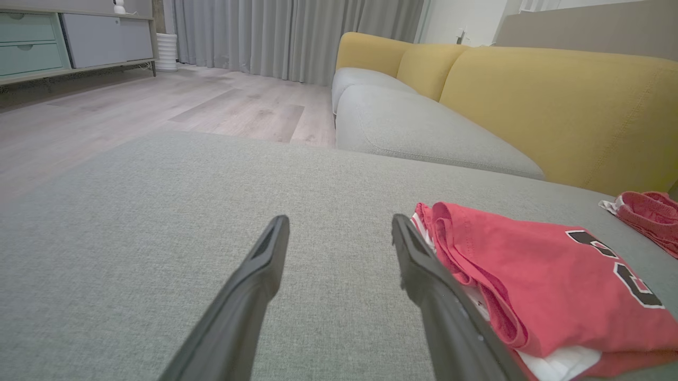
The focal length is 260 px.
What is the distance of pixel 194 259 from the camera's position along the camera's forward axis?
20.8 centimetres

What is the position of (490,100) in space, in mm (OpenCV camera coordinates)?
(653, -438, 1100)

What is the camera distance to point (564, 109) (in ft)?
2.42

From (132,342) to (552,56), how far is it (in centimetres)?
124.2

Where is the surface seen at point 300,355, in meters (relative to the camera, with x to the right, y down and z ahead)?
(-0.025, 0.099, 0.164)

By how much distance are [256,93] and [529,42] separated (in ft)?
7.03

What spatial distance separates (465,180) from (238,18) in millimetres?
3875

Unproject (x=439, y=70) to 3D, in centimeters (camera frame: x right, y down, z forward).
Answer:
(64.3, -84.4, 163.9)

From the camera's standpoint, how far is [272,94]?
2.54 meters

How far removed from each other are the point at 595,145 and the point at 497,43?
135.1 centimetres

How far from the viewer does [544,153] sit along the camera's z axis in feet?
2.58

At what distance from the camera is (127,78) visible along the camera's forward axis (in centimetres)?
222.0

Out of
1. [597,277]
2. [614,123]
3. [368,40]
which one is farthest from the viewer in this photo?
[368,40]

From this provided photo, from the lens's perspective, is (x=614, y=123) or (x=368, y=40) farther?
(x=368, y=40)

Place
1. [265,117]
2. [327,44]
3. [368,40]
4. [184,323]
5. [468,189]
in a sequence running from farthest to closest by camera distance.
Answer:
[327,44]
[368,40]
[265,117]
[468,189]
[184,323]

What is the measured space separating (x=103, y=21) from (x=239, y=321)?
2669 millimetres

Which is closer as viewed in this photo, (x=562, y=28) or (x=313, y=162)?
(x=313, y=162)

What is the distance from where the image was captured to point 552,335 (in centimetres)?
16.8

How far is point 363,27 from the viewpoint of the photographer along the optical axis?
10.716 ft

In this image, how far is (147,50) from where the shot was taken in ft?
7.44

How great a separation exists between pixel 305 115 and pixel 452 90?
3.604ft

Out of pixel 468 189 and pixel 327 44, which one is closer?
pixel 468 189

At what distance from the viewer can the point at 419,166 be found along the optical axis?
1.465 ft
